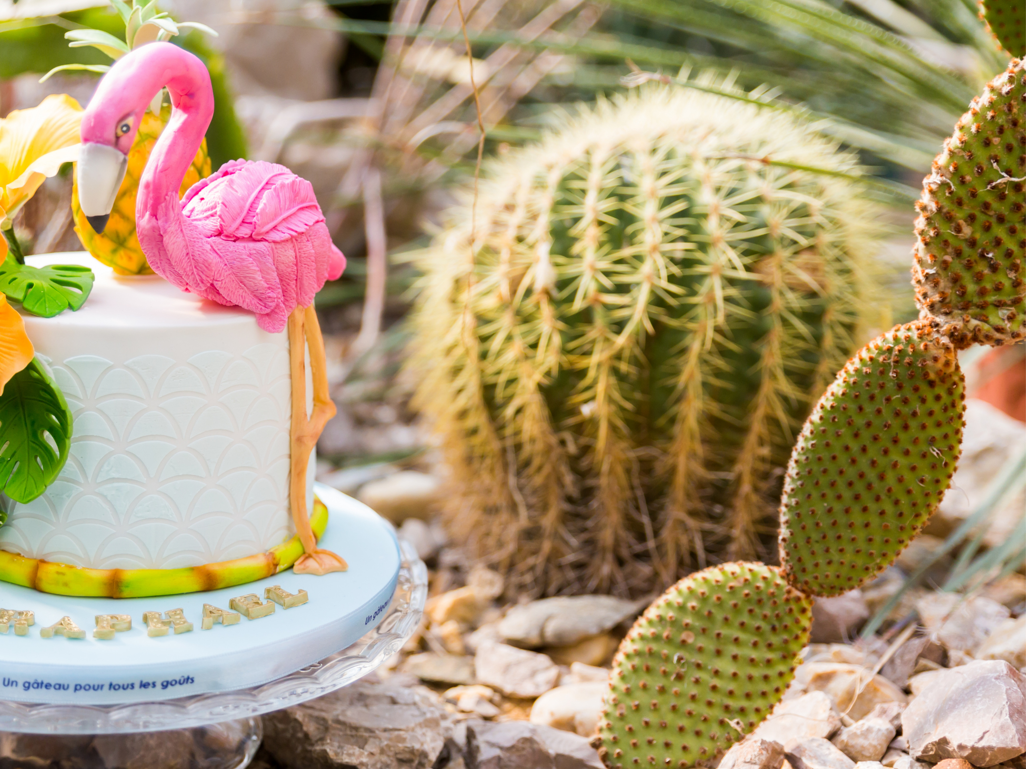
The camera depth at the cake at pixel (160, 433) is 71.1 cm.
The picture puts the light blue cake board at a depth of 67.3 cm.
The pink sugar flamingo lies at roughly 71.2 cm from the camera.
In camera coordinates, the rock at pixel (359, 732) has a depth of 78.3 cm.
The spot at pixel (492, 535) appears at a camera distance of 99.2 cm.
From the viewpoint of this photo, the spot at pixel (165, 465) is 71.6 cm away.
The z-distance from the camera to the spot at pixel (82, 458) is 71.4 cm.
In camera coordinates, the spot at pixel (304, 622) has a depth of 70.9 cm.
